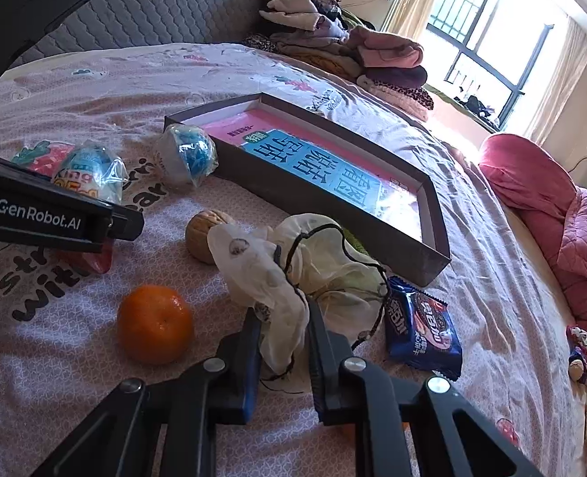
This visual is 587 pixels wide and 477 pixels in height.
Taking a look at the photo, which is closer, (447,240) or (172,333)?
(172,333)

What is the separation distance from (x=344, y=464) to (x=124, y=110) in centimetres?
41.2

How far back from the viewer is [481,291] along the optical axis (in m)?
0.26

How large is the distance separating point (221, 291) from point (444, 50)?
3.67 m

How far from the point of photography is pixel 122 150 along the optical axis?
21.7cm

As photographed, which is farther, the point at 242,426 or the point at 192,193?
the point at 192,193

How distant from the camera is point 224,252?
125mm

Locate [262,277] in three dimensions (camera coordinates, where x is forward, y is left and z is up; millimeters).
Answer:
(112, 13, -16)

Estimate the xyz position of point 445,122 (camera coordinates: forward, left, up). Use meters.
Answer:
(2.355, -1.588, 1.205)

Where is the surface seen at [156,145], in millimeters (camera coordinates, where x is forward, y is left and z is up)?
(179, 101, 70)

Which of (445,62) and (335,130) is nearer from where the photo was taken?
(335,130)

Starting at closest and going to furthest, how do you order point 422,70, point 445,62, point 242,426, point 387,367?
point 242,426 → point 387,367 → point 422,70 → point 445,62

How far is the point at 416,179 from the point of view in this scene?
0.39 metres

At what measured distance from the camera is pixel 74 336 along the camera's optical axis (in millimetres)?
98

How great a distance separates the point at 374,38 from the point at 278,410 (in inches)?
54.36

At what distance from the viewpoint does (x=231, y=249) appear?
4.89 inches

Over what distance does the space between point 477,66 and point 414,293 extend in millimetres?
3732

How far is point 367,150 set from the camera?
1.299 ft

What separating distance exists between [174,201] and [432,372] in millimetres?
228

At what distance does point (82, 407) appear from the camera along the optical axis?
76 millimetres

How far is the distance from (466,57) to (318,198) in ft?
12.02

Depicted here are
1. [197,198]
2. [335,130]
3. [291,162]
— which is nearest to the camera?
[197,198]

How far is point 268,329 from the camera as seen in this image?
10.5cm
